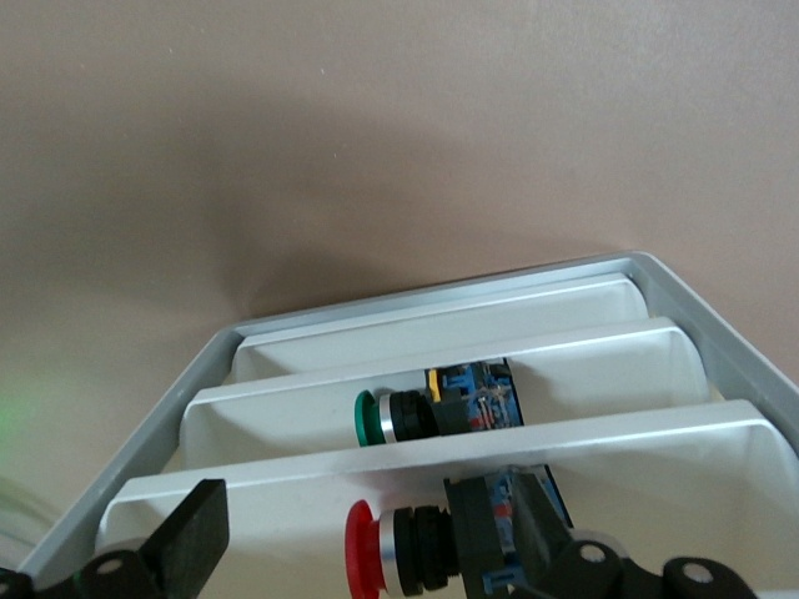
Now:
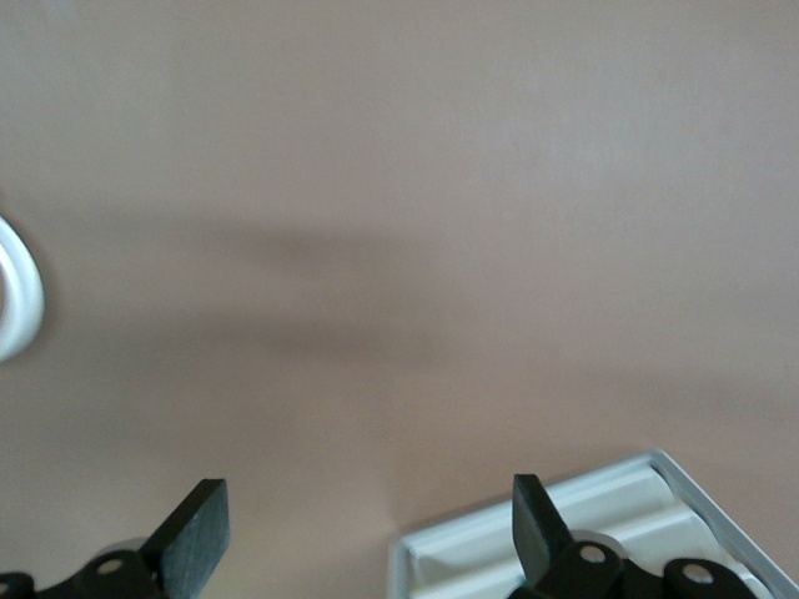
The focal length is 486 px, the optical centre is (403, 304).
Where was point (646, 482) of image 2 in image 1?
[611, 295]
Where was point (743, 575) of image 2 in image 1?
[747, 415]
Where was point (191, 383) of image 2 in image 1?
out of view
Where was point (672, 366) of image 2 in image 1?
[709, 97]
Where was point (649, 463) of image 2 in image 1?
[625, 270]
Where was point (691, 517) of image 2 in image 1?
[671, 330]
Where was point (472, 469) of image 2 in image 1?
[345, 236]
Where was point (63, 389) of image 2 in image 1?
out of view
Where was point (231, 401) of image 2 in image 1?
out of view
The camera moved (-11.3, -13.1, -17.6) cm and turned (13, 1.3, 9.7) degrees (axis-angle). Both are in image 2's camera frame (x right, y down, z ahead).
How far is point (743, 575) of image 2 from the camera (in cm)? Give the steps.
Same point in image 1: (747, 415)
Lens distortion: small
With the camera's turn undone = (747, 415) rotated by (-13, -1.3, -9.7) degrees = (777, 472)
Shift in y = 472 - 575 = -103 px
Pixels from centre = 472 - 304 = 168 px
Depth = (focal length * move down - pixels from centre * move ahead) / shift = (486 * (-13.1) - 168 * (-17.6)) / (-103) = (-6366.6 - (-2956.8)) / (-103) = -3409.8 / (-103) = 33.1 cm
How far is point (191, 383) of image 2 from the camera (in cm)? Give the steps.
Same point in image 1: out of view, so can't triangulate
Depth ~ 46.2 cm
